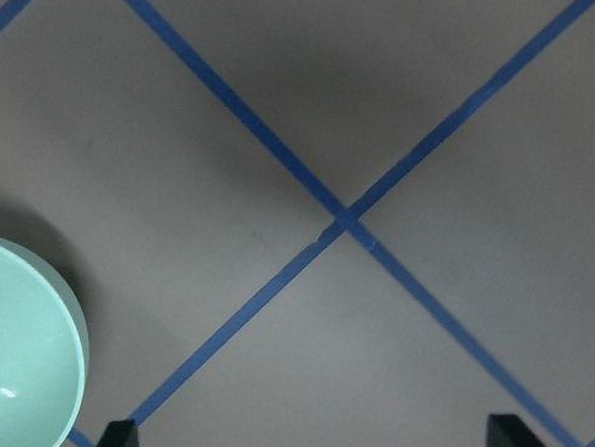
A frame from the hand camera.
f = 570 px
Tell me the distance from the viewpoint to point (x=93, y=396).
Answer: around 0.373 meters
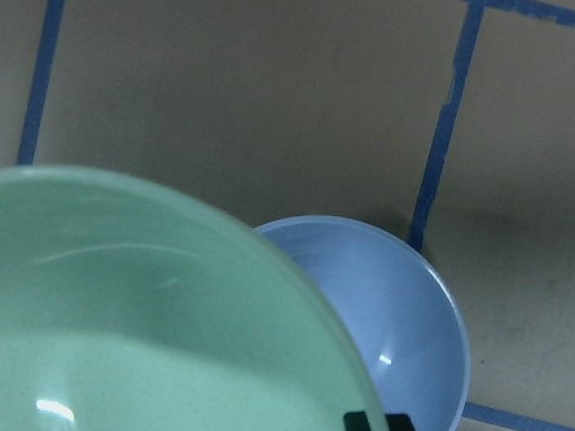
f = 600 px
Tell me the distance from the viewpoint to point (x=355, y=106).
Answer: around 0.354 meters
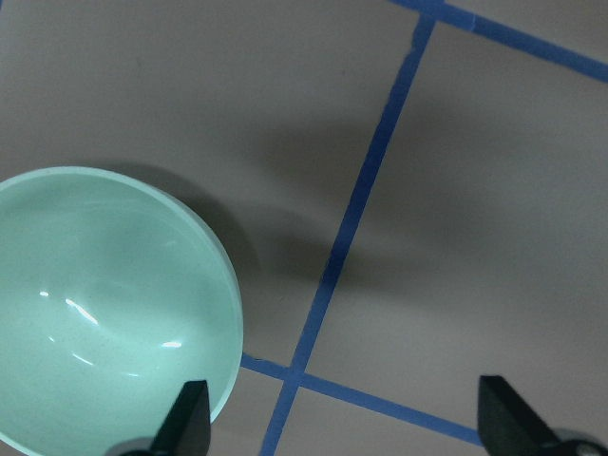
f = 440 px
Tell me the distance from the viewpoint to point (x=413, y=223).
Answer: around 0.258 meters
